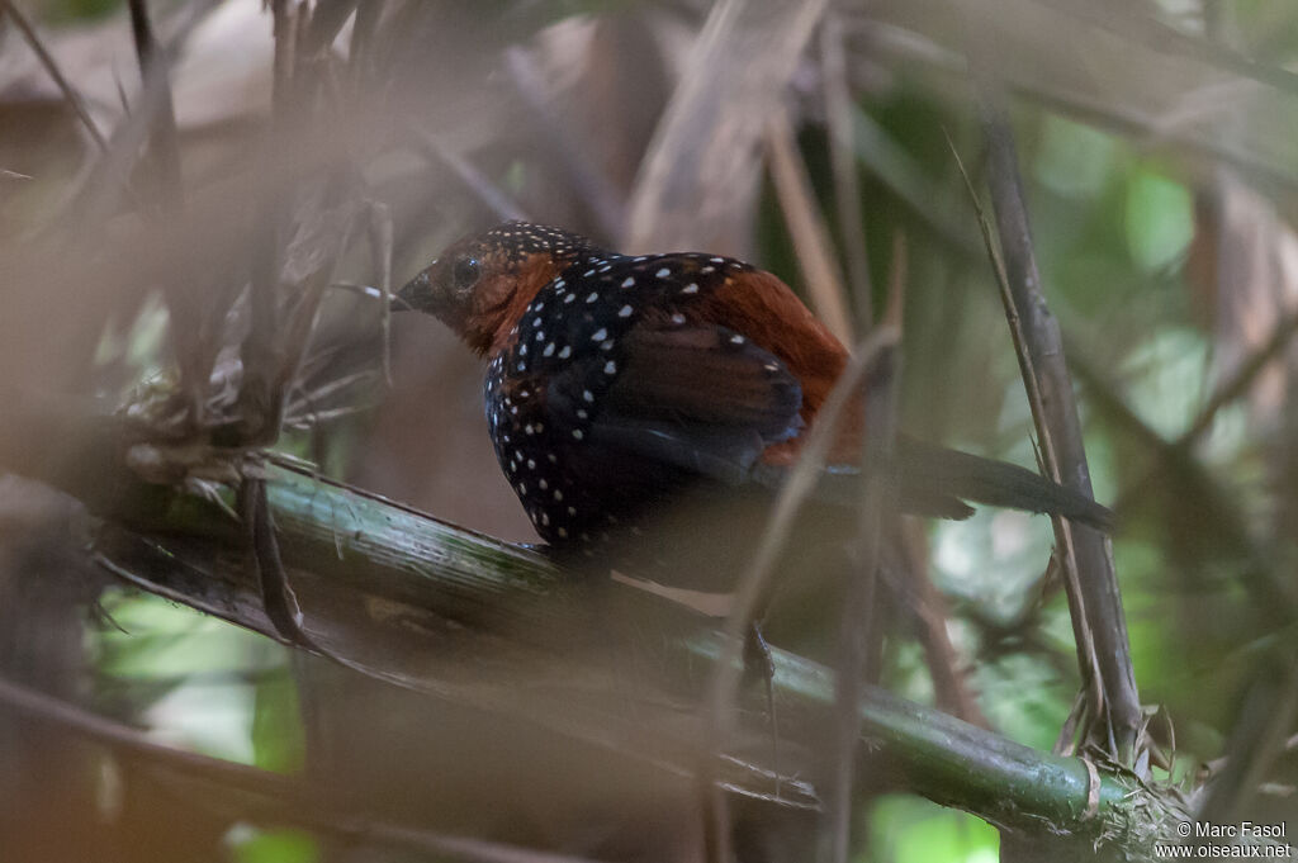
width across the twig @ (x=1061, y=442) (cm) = 1.0
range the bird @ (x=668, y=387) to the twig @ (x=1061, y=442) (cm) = 11.6
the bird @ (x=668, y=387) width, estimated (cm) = 8.1
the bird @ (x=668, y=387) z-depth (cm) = 41.3
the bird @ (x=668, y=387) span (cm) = 20.2
